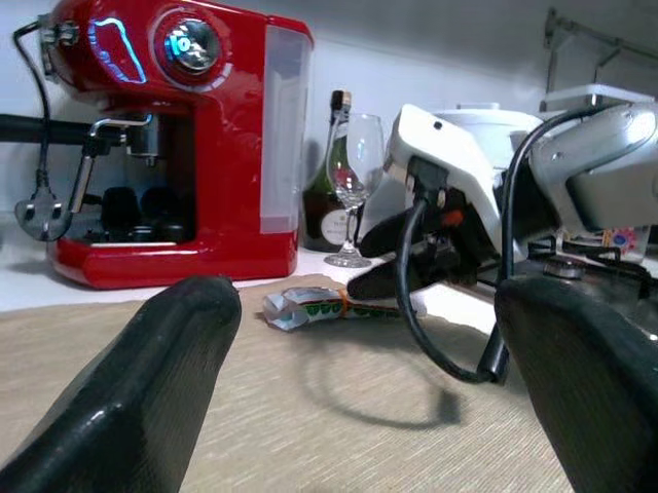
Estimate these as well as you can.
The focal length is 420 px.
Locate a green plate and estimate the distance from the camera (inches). Green plate not found.
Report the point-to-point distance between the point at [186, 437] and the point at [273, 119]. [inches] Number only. 15.8
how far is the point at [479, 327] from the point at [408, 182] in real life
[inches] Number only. 7.1
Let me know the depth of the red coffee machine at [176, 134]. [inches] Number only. 18.2
